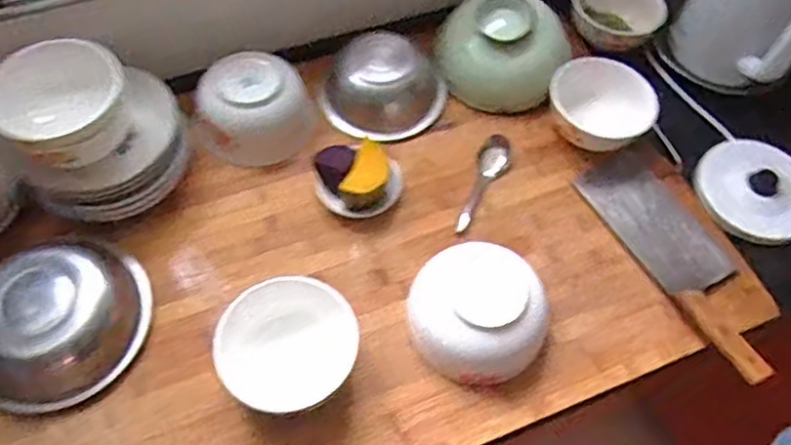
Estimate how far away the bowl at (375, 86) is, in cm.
81.7
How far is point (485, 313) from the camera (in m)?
0.630
